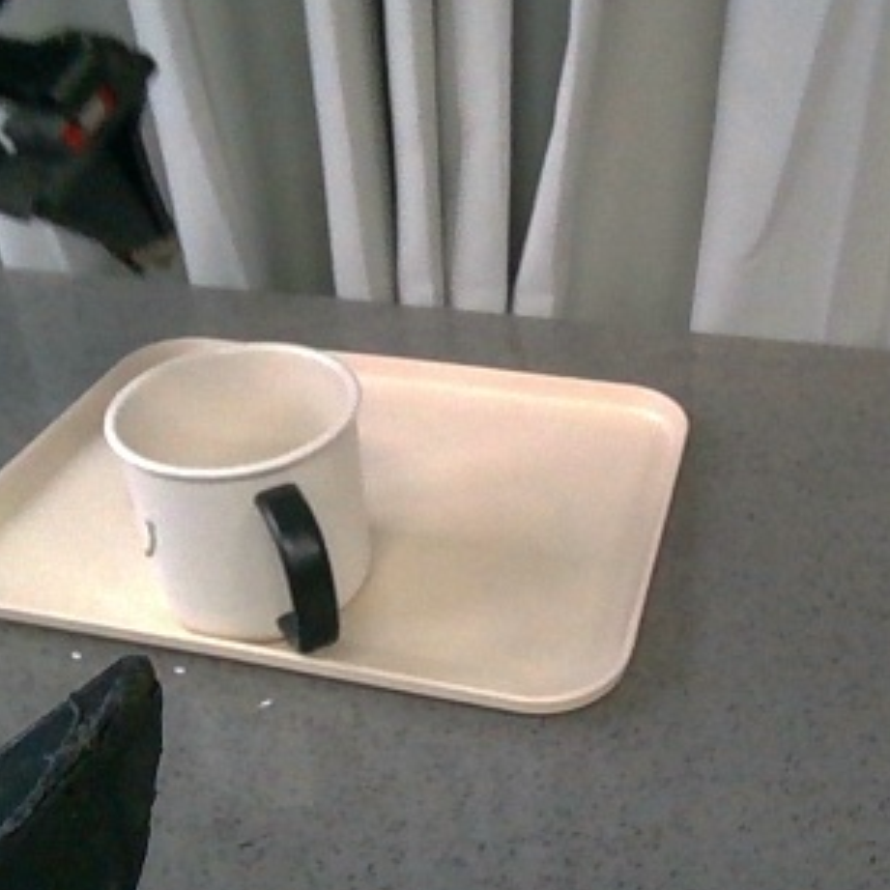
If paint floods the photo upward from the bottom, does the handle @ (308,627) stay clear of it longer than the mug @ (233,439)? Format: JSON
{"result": "no"}
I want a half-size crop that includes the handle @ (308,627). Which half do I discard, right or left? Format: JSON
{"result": "right"}
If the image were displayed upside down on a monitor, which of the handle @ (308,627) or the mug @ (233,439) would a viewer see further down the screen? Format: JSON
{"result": "the mug"}
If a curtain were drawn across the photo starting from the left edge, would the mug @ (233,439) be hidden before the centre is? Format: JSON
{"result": "yes"}
